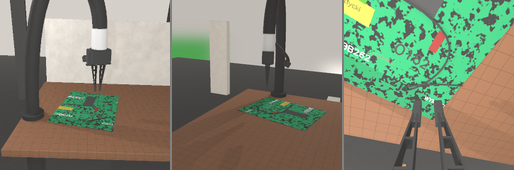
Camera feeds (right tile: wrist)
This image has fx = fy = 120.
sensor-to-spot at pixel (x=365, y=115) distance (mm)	275
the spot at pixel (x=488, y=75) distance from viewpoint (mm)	237
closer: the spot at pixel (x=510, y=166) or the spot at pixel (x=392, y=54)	spot at pixel (x=392, y=54)
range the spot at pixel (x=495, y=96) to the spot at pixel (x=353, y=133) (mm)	348
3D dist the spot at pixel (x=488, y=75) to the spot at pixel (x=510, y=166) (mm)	2078
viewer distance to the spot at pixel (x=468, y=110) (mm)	278
